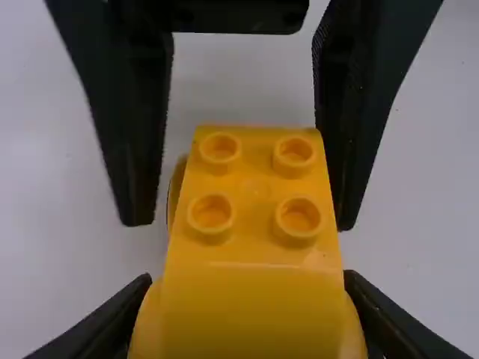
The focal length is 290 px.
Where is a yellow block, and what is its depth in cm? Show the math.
Position in the image: (253, 288)
Endpoints: (170, 242), (337, 242)
Size in pixels = 337 - 170 = 167 px
Actual size: about 3.1 cm
Distance = focal length * actual size / size in pixels = 290 * 3.1 / 167 = 5.4 cm
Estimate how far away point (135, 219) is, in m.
0.078
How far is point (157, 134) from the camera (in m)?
0.089
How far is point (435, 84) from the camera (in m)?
0.196
